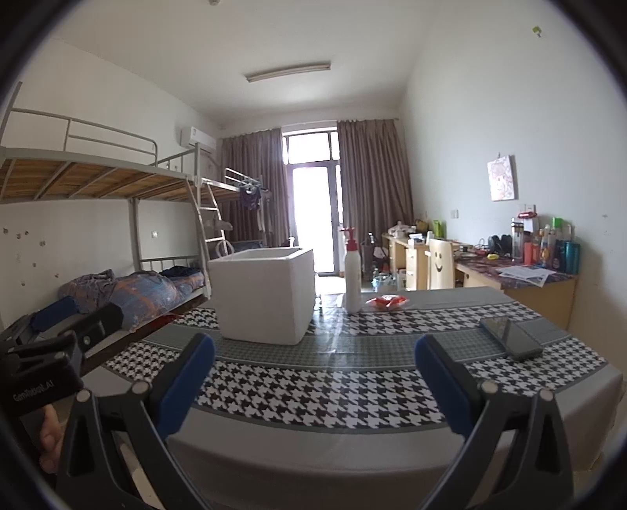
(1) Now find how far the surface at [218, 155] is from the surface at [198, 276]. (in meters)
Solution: Roughly 3.02 m
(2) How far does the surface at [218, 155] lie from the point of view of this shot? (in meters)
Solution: Roughly 3.95 m
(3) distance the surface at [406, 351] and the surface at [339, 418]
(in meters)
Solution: Roughly 0.19 m
